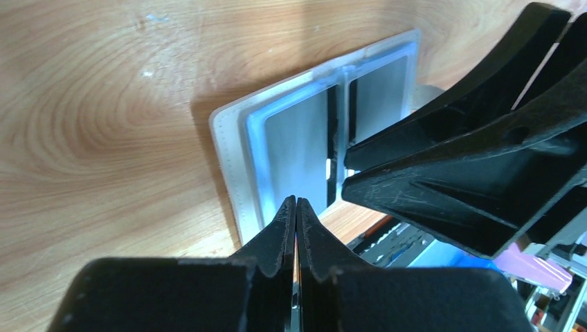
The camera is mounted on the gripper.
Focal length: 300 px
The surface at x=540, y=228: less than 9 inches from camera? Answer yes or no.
yes
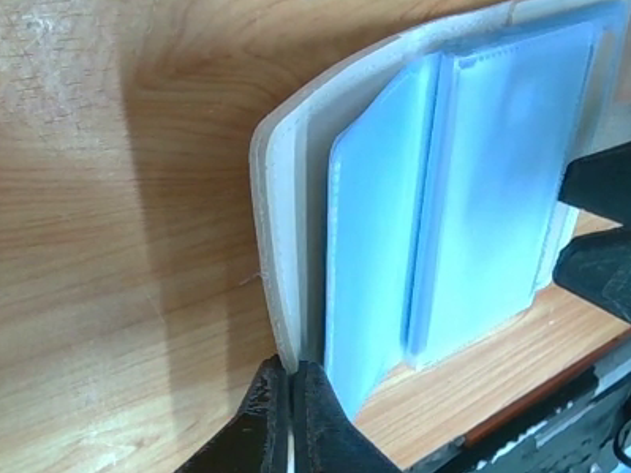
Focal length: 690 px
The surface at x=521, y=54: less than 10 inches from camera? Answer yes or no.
yes
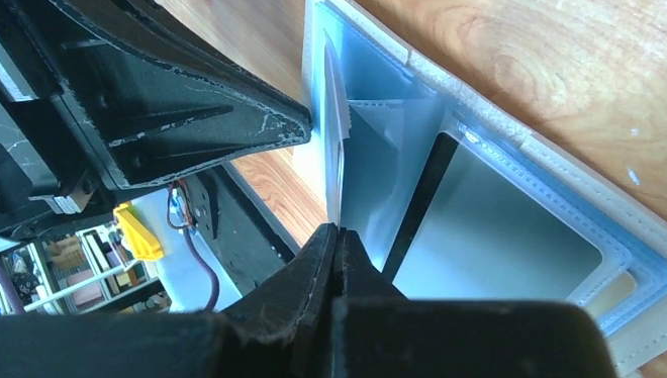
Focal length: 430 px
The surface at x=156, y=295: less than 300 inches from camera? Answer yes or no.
yes
